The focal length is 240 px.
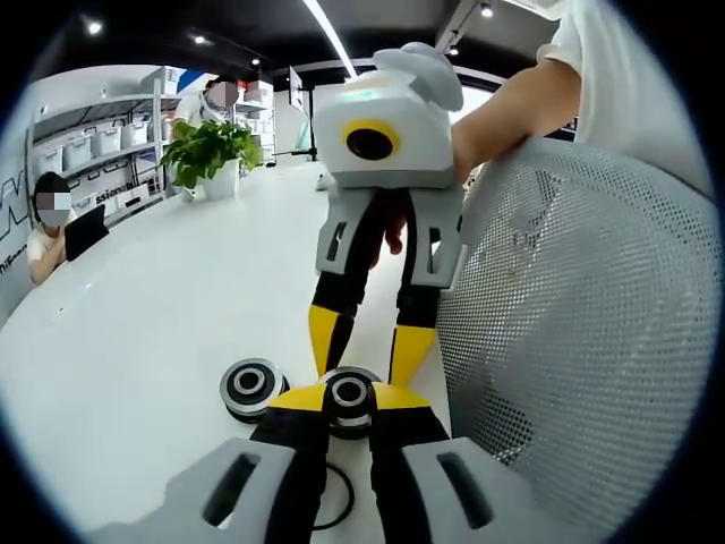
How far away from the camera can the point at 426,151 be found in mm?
105

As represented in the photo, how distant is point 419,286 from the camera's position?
12.9cm

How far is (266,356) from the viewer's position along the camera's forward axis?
16.6 centimetres

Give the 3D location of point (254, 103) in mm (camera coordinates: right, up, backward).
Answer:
(-1831, 3032, -3137)

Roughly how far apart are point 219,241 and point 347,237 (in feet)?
1.030

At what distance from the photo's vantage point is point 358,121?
0.094 m

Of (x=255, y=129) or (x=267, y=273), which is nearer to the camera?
(x=267, y=273)

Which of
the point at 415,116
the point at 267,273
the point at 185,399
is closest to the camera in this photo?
the point at 415,116

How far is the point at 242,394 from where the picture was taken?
0.116 metres

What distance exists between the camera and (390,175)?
127 mm

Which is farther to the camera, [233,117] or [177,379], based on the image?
[233,117]

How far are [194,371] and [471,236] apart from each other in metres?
0.286

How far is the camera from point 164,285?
245 mm

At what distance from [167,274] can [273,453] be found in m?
0.337

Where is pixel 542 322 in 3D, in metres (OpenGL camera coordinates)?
(0.127, -0.033, -0.126)

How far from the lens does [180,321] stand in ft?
0.625

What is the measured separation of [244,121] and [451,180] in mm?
4342
